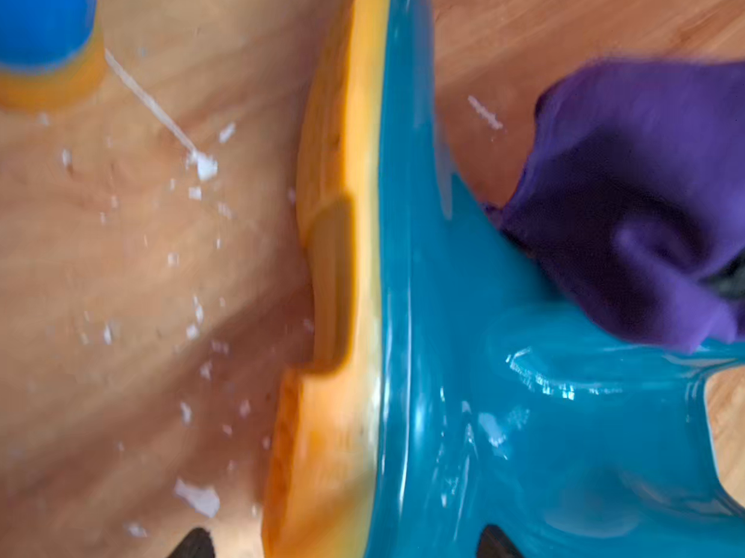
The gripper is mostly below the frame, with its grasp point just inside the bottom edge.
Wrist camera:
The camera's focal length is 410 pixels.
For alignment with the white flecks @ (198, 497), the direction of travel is left.
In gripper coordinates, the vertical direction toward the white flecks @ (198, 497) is down.
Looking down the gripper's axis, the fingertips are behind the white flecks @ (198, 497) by 2.1 inches.
